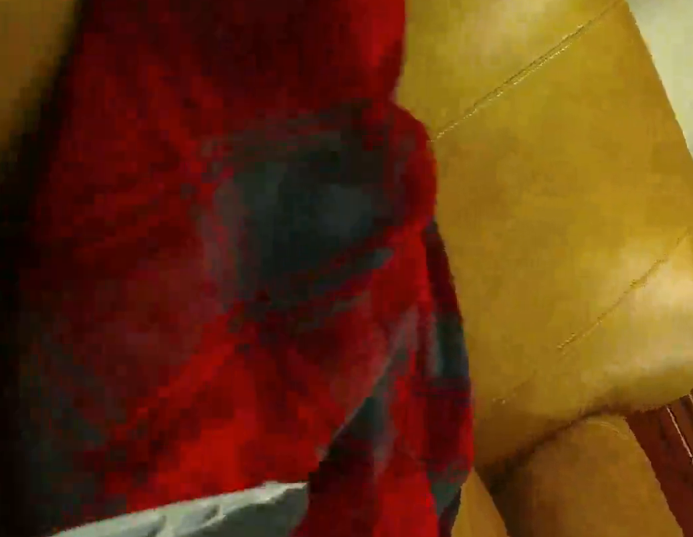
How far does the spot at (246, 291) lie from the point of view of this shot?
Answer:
17.7 cm
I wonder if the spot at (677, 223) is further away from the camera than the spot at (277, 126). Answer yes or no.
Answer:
yes
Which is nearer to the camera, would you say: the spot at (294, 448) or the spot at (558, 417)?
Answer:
the spot at (294, 448)
